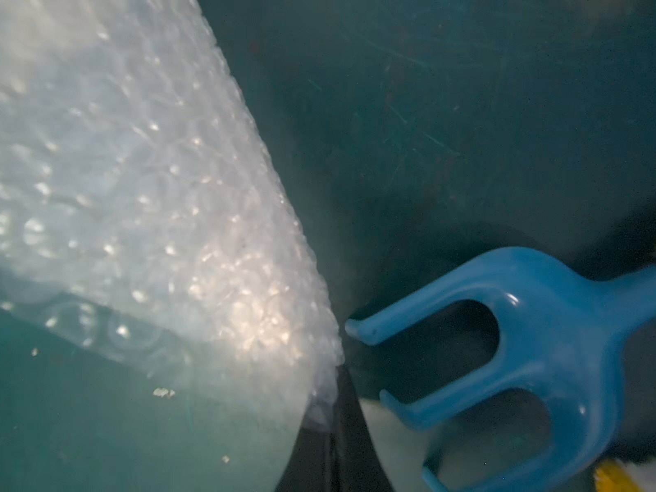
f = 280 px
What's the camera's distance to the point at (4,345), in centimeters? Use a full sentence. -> The point at (4,345) sits 14.4 cm from the camera.
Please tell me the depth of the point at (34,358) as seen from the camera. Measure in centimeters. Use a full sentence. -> The point at (34,358) lies at roughly 14.2 cm from the camera.
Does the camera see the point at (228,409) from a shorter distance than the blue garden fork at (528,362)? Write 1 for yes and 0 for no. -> 0
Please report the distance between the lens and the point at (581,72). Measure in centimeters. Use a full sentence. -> Looking through the camera, the point at (581,72) is about 11.4 cm away.
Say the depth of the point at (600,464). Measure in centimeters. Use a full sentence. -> The depth of the point at (600,464) is 11.0 cm.
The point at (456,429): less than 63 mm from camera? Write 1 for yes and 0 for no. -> 0
